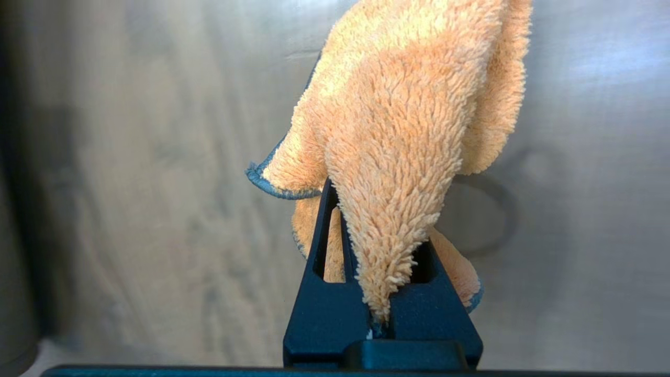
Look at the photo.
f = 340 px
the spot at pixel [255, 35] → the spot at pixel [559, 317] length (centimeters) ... 22
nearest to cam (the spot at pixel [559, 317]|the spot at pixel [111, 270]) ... spot at pixel [559, 317]
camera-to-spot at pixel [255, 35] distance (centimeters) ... 18
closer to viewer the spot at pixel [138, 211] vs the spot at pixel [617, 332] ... spot at pixel [617, 332]
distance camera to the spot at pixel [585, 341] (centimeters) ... 17
